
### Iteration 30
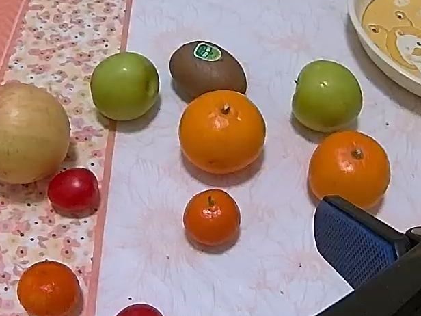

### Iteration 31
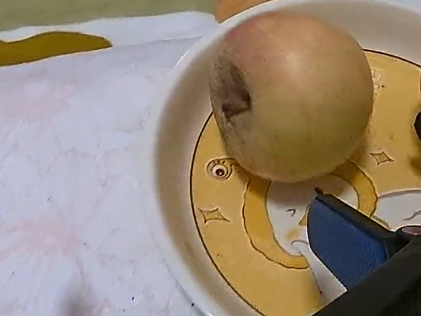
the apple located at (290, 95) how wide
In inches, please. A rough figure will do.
~3 inches
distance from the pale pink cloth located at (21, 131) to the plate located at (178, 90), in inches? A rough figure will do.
~4 inches
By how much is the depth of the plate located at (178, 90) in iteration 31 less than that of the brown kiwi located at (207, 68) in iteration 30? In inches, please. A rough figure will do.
6 inches
